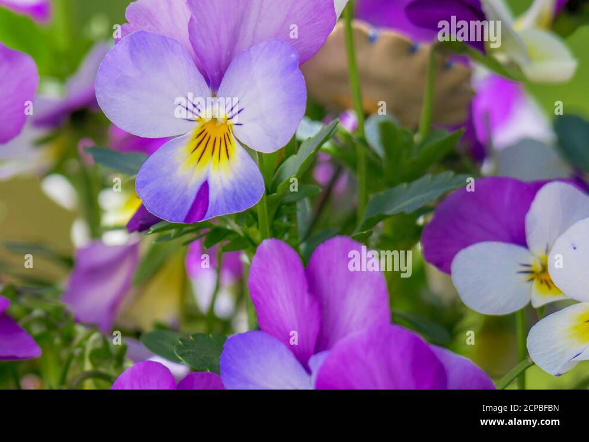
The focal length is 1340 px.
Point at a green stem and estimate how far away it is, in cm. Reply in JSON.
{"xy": [358, 109], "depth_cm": 24.1}
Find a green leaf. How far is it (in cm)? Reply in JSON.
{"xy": [409, 197], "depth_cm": 22.6}
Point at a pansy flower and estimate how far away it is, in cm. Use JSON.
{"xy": [214, 74], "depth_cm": 21.2}
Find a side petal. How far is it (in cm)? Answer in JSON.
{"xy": [257, 7], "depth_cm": 20.8}
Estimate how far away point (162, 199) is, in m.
0.206
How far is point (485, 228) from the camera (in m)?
0.229
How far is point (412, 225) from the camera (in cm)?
24.6
